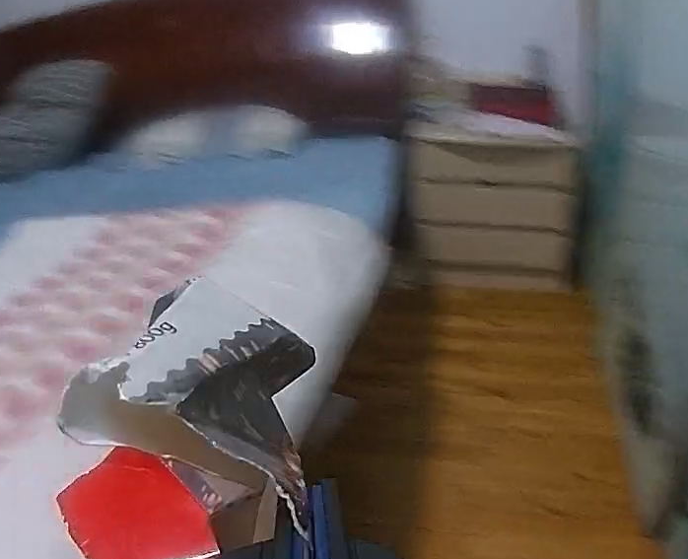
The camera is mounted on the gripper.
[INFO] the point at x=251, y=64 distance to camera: 2.0 m
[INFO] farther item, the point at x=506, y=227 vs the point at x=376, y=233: The point at x=506, y=227
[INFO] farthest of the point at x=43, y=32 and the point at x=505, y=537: The point at x=43, y=32
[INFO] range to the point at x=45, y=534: 0.4 m
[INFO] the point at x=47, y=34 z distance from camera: 2.1 m
